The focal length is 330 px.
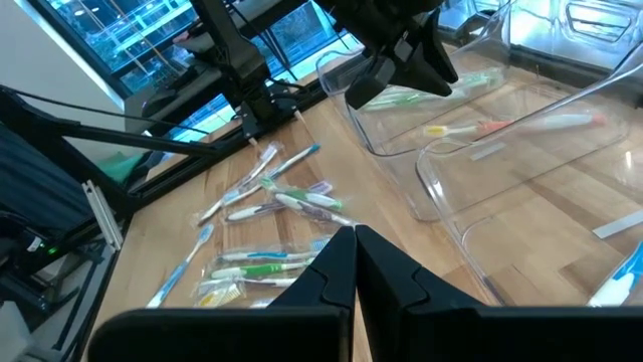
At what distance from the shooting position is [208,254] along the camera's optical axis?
1.534 ft

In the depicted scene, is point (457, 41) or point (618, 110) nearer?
point (618, 110)

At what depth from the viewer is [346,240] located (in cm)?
9.0

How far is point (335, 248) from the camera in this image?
0.277ft

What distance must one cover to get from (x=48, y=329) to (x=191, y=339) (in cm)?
287.4

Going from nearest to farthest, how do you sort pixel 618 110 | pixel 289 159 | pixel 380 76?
pixel 380 76
pixel 618 110
pixel 289 159

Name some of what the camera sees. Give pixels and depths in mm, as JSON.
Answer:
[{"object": "green toothbrush", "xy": [403, 99], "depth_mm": 513}]

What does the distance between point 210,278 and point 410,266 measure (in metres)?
0.404

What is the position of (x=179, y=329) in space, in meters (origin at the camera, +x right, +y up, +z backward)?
(-0.016, -0.016, -0.034)

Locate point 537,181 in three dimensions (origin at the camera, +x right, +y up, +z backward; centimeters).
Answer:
(20.4, -0.1, -31.6)

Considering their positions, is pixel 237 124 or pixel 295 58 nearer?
pixel 237 124

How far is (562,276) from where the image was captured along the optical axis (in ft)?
0.815

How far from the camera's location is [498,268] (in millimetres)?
274

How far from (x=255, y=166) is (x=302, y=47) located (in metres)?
3.172

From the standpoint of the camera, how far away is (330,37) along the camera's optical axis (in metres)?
3.437

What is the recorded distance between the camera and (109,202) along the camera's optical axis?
65.7cm

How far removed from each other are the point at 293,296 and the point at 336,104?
1.935 feet

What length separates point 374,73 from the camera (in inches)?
11.70
